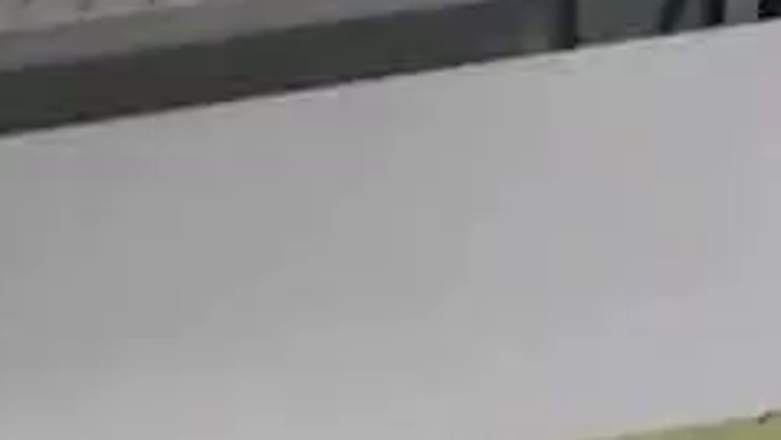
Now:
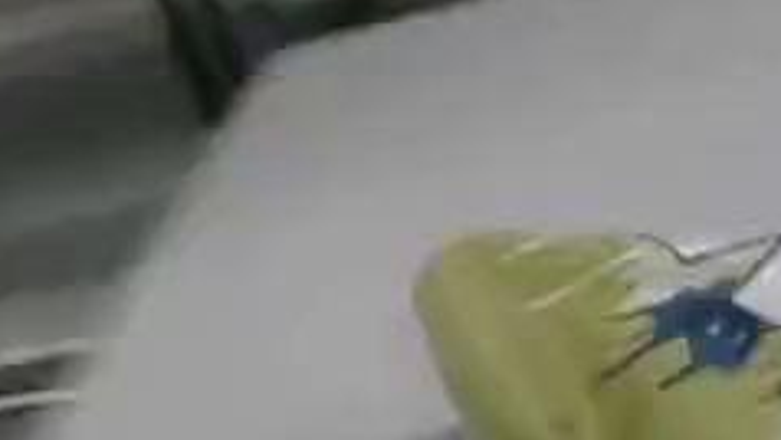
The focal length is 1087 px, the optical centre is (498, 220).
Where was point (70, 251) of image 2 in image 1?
out of view
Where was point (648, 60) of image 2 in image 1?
out of view
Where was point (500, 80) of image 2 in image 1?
out of view
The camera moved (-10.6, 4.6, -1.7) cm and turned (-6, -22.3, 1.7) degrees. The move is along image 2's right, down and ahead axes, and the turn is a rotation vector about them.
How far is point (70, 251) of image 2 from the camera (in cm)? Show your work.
Match in image 1: out of view, so can't triangulate
Estimated depth ≈ 151.7 cm
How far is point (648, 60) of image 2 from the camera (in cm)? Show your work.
Match in image 1: out of view, so can't triangulate
Estimated depth ≈ 49.2 cm
